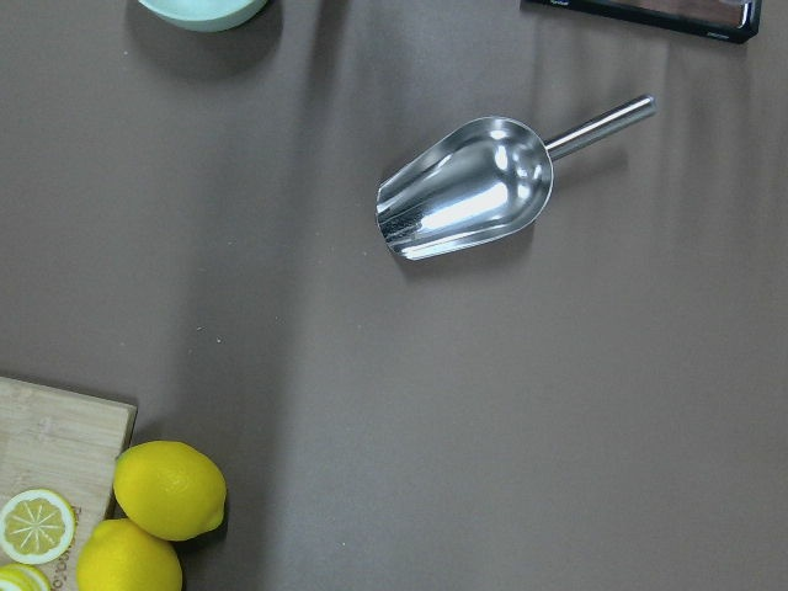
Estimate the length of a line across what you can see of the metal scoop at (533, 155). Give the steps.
True size ≈ 24.1 cm
Edges: (381, 232), (651, 97)
Size in the image = sqrt((651 - 381)^2 + (232 - 97)^2) = 302 px
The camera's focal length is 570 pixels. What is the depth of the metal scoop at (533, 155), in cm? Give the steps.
Distance = focal length * true size / size in the image = 570 * 24.1 / 302 = 45.5 cm
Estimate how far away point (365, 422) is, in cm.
48.4
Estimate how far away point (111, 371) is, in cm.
47.7
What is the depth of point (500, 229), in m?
0.470
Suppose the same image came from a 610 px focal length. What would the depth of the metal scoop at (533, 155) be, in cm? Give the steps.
Distance = focal length * true size / size in the image = 610 * 24.1 / 302 = 48.7 cm
